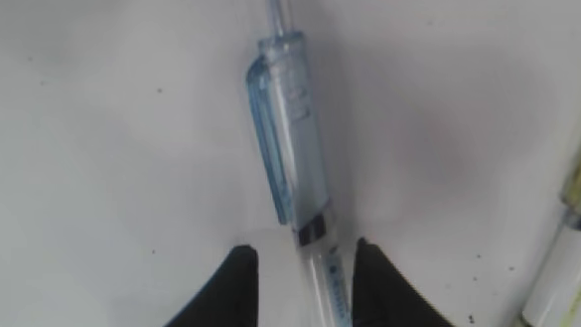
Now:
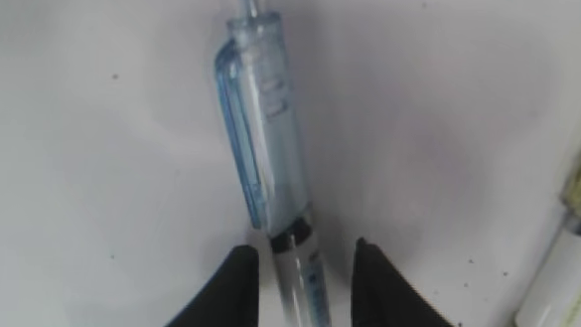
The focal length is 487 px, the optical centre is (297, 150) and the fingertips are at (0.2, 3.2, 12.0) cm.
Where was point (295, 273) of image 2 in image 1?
[317, 264]
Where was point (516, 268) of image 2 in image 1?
[522, 263]
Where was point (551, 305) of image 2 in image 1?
[555, 297]
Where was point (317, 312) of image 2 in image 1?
[337, 301]
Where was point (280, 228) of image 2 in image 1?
[302, 223]
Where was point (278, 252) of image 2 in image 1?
[303, 245]
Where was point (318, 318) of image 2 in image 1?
[338, 307]
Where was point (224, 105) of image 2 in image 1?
[255, 113]
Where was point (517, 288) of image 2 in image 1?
[523, 282]
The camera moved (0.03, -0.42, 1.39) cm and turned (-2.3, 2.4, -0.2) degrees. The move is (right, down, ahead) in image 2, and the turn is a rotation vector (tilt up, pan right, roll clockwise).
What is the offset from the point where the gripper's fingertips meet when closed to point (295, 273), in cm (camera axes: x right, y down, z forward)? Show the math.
In image 1: (317, 264)
Lens distortion: small
Without the rotation = (317, 264) rotated by (2.3, -2.4, 0.2) degrees = (296, 244)
Shift in y = 244 - 273 = -29 px
Pixels from centre = 244 - 150 = 94 px
Depth = (focal length * move down - pixels from centre * move ahead) / shift = (487 * (-0.42) - 94 * 1.39) / (-29) = (-204.54 - 130.66) / (-29) = -335.2 / (-29) = 11.6 cm
Right of the camera = (x - centre x) * depth / focal length = (295 - 297) * 11.6 / 487 = 0.0 cm
Down from the camera = (y - centre y) * depth / focal length = (273 - 150) * 11.6 / 487 = 2.9 cm
From the fingertips = (right, down, depth) - fingertips = (0.0, 2.9, 11.6) - (0.2, 3.2, 12.0) = (-0.2, -0.3, -0.4) cm
Between the fingers? yes
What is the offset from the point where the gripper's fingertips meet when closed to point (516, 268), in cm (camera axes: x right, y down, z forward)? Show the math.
In image 1: (522, 263)
Lens distortion: small
Without the rotation = (522, 263) rotated by (2.3, -2.4, 0.2) degrees = (496, 241)
Shift in y = 241 - 268 = -27 px
Pixels from centre = 241 - 150 = 91 px
Depth = (focal length * move down - pixels from centre * move ahead) / shift = (487 * (-0.42) - 91 * 1.39) / (-27) = (-204.54 - 126.49) / (-27) = -331.03 / (-27) = 12.3 cm
Right of the camera = (x - centre x) * depth / focal length = (516 - 297) * 12.3 / 487 = 5.5 cm
Down from the camera = (y - centre y) * depth / focal length = (268 - 150) * 12.3 / 487 = 3.0 cm
From the fingertips = (right, down, depth) - fingertips = (5.5, 3.0, 12.3) - (0.2, 3.2, 12.0) = (5.3, -0.2, 0.3) cm
Between the fingers? no
